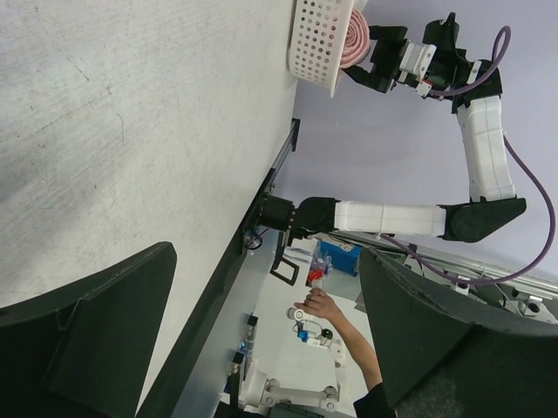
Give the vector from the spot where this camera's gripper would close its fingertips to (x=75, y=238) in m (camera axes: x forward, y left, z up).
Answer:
(0.038, 0.106, 0.003)

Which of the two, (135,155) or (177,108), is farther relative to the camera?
(177,108)

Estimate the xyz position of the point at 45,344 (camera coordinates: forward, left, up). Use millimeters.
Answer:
(68, 46, -26)

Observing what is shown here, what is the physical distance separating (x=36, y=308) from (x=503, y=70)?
0.828m

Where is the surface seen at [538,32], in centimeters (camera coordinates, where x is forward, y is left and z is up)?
(61.3, -47.1, 32.6)

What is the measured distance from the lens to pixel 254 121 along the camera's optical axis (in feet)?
1.570

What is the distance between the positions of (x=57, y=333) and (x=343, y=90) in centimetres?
78.9

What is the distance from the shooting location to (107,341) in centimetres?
9.3

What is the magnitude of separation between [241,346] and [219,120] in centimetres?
85.0

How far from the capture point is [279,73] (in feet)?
1.796

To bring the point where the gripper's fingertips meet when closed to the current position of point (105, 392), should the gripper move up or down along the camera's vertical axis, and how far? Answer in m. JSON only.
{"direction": "down", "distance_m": 0.032}

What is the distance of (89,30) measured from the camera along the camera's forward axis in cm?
15.8

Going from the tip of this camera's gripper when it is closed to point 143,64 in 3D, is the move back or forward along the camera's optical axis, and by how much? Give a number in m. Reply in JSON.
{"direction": "forward", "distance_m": 0.054}

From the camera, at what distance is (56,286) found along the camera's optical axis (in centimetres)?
18.2

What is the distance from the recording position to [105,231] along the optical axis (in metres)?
0.212

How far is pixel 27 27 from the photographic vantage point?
0.129m

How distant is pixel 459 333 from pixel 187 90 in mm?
255

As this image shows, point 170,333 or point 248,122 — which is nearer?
point 170,333

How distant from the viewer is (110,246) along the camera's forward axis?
221mm

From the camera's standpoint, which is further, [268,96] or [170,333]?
[268,96]

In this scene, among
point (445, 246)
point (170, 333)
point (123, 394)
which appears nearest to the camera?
point (123, 394)

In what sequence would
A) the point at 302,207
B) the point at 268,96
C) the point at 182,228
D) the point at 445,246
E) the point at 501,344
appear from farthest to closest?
the point at 445,246, the point at 302,207, the point at 268,96, the point at 182,228, the point at 501,344

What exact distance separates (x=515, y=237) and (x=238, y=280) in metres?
0.740

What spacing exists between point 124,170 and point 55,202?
0.054 m

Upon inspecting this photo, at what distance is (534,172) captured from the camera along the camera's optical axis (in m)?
0.771

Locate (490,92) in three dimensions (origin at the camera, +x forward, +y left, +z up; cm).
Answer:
(56.4, -35.5, 20.0)

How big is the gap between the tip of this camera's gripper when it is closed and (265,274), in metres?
0.989
